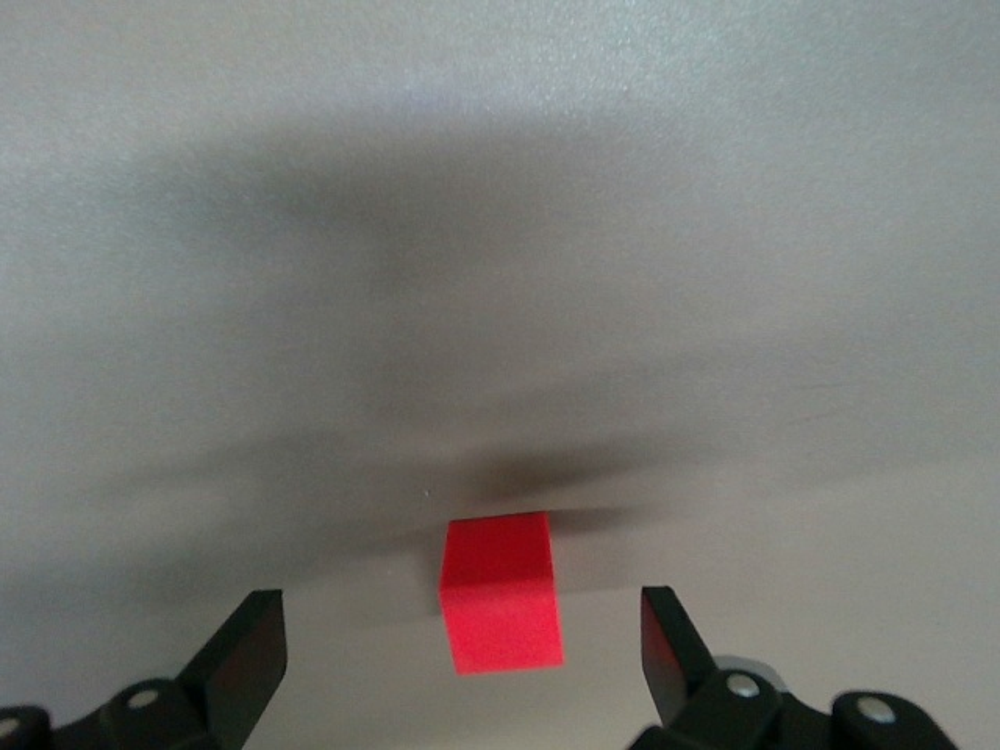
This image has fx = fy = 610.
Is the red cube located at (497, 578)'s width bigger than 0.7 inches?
Yes
